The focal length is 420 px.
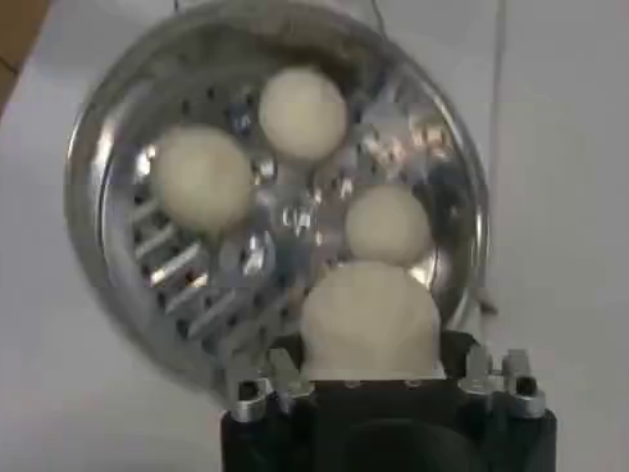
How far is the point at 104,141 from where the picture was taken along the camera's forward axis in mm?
296

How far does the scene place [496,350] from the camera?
0.53 meters

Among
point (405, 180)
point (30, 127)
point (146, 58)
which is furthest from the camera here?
point (30, 127)

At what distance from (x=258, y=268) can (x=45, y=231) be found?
0.26 m

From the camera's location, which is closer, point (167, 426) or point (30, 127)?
point (167, 426)

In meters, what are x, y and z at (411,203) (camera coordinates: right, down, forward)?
(0.081, -0.027, 0.343)

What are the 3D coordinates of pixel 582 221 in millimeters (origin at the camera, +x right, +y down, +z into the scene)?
(420, -23, 616)

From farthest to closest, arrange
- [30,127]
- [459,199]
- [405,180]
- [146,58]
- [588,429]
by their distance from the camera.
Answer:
[588,429] → [30,127] → [405,180] → [459,199] → [146,58]

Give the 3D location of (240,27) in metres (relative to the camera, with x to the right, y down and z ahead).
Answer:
(-0.055, -0.157, 0.323)

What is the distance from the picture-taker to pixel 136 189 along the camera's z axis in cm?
32.9

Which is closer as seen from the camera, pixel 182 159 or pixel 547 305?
pixel 182 159

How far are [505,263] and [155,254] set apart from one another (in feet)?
1.50

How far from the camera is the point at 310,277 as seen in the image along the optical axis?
0.35 m

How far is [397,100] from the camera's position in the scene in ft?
1.18

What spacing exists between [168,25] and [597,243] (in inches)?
25.52

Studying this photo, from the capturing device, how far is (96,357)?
1.411 ft

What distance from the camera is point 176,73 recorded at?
33.6 centimetres

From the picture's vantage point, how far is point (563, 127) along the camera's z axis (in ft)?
2.15

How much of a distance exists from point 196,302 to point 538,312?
47.5 centimetres

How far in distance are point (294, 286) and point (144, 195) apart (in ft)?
0.44

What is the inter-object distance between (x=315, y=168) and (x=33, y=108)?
1.091ft

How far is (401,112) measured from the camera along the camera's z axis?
364 millimetres

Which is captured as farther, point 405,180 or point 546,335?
point 546,335
